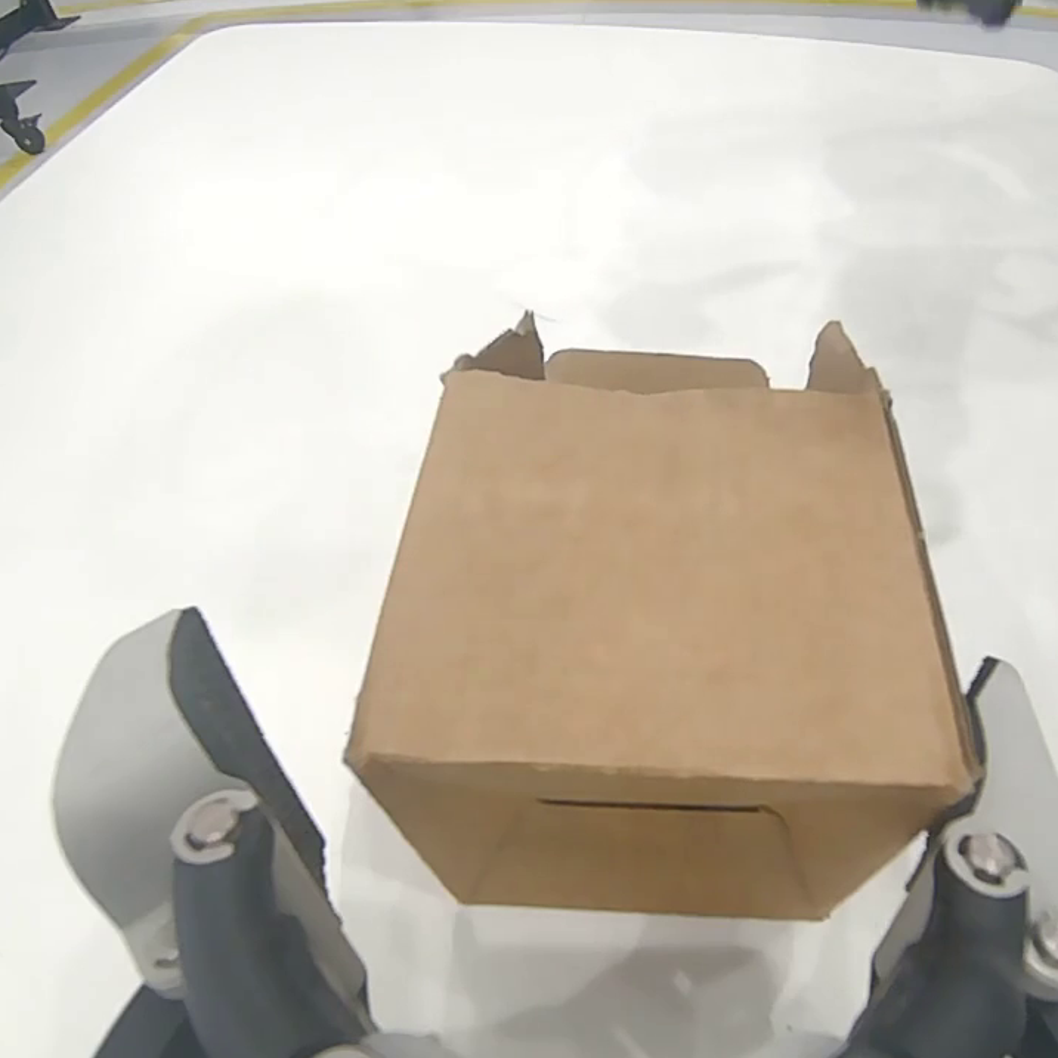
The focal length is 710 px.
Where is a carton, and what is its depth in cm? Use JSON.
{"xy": [659, 609], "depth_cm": 10.4}
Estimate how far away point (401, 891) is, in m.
0.160
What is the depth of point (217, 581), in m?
0.209
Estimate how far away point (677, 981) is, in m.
0.150
